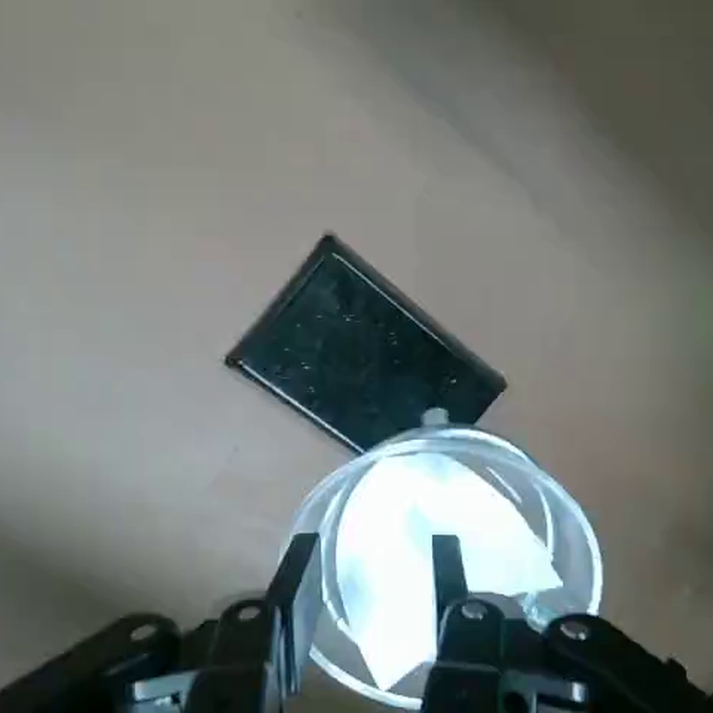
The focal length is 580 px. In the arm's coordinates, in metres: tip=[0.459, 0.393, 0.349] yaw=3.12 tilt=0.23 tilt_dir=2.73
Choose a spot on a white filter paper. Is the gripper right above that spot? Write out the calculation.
White filter paper: pixel (410, 536)
Where the gripper would land: (368, 526)
Offset right in the picture: about 0.012 m
Offset up in the picture: about -0.004 m
Picture right, in the arm's axes = (cos(yaw), sin(yaw)) = (cos(3.12), sin(3.12)) = (-1.000, 0.022)
Picture up, in the arm's axes = (-sin(yaw), cos(yaw)) = (-0.022, -1.000)
Move = offset right * picture right + offset up * picture up = 0.012 * (-1.000, 0.022) + (-0.004) * (-0.022, -1.000) = (-0.012, 0.004) m
Goal = tip + move = (0.459, 0.393) + (-0.012, 0.004) = (0.447, 0.397) m
Length of the move = sqrt((-0.012)^2 + 0.004^2) = 0.013 m
Lined up (within 0.02 m)? 0.013 < 0.02, so yes
